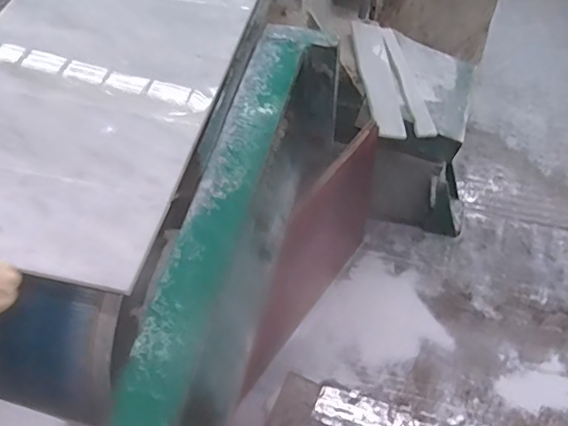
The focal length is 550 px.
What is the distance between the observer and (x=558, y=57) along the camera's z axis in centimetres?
173.8

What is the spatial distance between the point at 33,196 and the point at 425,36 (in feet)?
3.973

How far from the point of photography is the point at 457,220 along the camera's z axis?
54.92 inches

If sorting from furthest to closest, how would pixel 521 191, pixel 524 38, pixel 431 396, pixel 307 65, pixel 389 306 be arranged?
pixel 524 38 → pixel 521 191 → pixel 389 306 → pixel 431 396 → pixel 307 65

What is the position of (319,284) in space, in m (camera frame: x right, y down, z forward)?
(0.083, 0.164, 1.263)

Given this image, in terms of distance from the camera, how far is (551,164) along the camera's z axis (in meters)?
1.500

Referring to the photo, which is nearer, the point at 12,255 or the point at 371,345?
the point at 12,255

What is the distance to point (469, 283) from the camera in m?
1.303

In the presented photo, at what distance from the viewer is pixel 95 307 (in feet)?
1.667

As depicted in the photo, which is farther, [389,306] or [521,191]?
[521,191]

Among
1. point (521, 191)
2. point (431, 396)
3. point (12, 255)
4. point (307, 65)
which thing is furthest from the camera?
point (521, 191)

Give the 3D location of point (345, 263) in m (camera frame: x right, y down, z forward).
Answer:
(0.148, 0.120, 1.324)

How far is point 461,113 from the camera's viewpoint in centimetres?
115.2

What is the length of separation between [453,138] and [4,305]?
0.892 m

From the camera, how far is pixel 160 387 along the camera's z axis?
0.466 m

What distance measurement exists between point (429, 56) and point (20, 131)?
92.7 cm

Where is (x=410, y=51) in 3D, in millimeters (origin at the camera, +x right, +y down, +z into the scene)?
(283, -359, 1221)

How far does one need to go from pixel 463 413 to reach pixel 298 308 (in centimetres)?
40.6

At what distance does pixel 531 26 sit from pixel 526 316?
1.070 meters

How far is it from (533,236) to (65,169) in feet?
3.906

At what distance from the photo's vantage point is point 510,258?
4.415 feet

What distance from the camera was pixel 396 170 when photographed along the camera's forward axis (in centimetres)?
126.2

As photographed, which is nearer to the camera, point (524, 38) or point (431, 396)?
point (431, 396)
